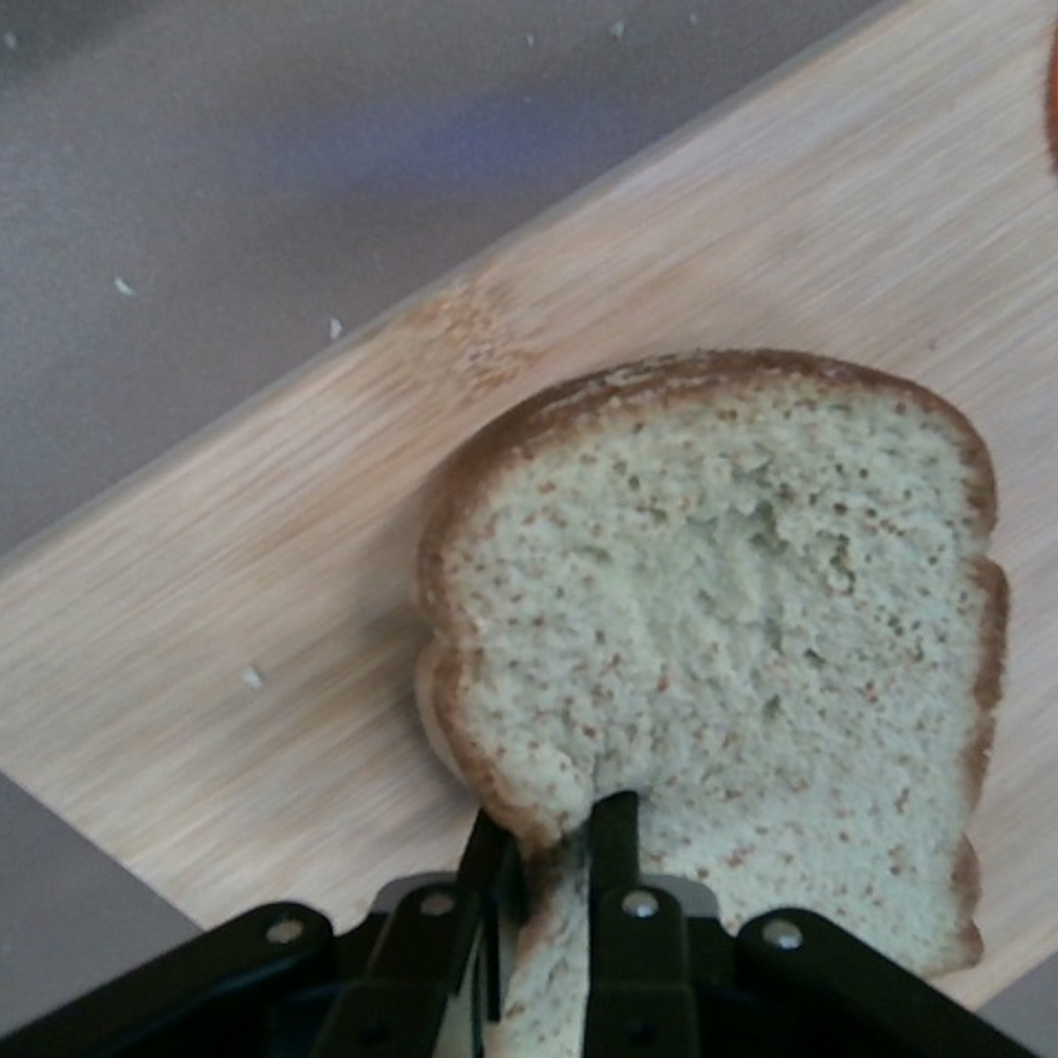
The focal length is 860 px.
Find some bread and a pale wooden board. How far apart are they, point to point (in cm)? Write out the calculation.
Bread: pixel (710, 585), depth ≈ 13.8 cm
Pale wooden board: pixel (876, 210), depth ≈ 14.4 cm
Difference across the image ≈ 6.9 cm
Depth difference = 14.4 - 13.8 = 0.6 cm
Total distance = √(difference across the image² + depth difference²) = √(6.9² + 0.6²) = 6.9 cm
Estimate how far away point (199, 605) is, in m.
0.132
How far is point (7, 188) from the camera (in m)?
0.118
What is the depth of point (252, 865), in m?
0.150
